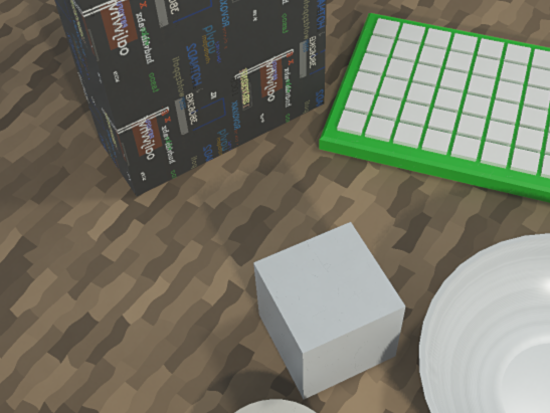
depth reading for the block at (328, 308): 0.41 metres.
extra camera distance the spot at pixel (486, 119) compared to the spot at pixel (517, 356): 0.09 metres.
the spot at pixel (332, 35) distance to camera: 0.61 metres.
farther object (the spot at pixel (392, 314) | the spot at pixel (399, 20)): The spot at pixel (399, 20).
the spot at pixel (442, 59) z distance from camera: 0.57 metres.
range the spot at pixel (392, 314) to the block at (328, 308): 0.03 metres.
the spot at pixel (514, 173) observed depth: 0.51 metres.
